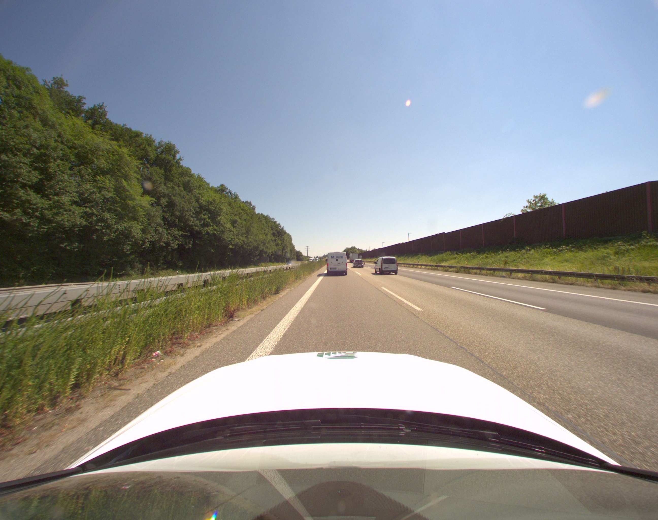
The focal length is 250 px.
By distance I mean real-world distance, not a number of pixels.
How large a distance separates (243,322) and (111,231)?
91.7ft

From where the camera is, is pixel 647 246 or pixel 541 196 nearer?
pixel 647 246

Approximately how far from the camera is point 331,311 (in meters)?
7.32

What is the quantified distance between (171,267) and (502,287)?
44278 mm

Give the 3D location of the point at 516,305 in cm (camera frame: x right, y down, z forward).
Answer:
(576, 147, 774)

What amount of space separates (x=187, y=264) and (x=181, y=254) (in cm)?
229

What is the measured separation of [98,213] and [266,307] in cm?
2541

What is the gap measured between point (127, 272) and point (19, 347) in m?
35.7

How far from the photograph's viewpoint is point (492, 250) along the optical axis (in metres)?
30.2

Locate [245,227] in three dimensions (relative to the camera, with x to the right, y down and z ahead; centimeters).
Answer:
(-2298, -804, 6388)

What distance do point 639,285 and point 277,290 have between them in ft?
53.2

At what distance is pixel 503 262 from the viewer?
25086mm

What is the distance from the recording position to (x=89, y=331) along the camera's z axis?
10.6ft

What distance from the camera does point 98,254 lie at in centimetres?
2665

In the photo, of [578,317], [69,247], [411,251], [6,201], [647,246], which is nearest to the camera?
[578,317]

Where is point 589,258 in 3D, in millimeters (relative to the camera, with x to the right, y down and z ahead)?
(17526, -3, 16836)

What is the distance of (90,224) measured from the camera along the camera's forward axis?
24.7 m

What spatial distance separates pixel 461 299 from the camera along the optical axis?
9.13 meters

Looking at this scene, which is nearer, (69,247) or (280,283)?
(280,283)

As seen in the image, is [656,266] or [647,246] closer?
[656,266]

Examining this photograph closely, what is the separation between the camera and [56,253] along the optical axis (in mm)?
25853

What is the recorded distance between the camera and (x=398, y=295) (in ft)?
33.7

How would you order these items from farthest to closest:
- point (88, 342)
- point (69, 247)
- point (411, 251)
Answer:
point (411, 251)
point (69, 247)
point (88, 342)
